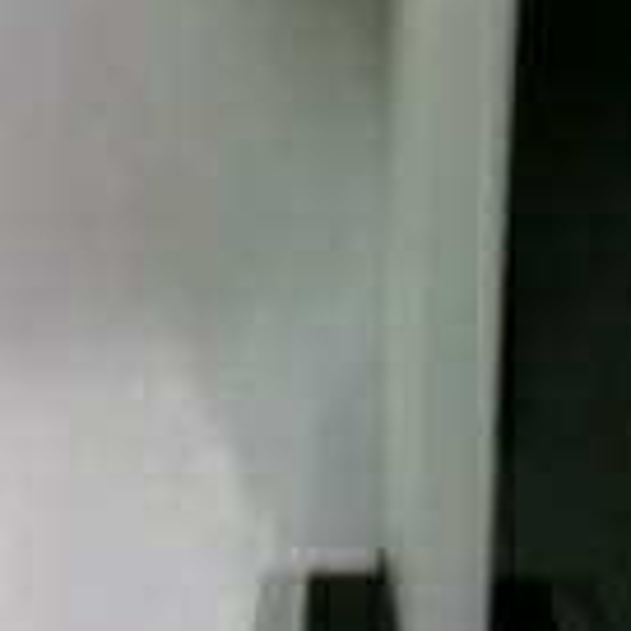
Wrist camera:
Prompt: how far away is pixel column 549, row 289 from the camera in this shot
a. 18.4 cm b. 9.3 cm
Response: b

Prompt: If you measured straight from pixel column 563, row 364 to pixel column 568, row 164 with a ruler, what would you get?
Response: 1.6 cm.

Prompt: So is pixel column 577, row 197 further from the camera than 20 cm, would you say?
a. No b. Yes
Response: a

Prompt: Between pixel column 535, row 364 and pixel column 549, row 289, what's the distance?
Response: 0.8 cm.

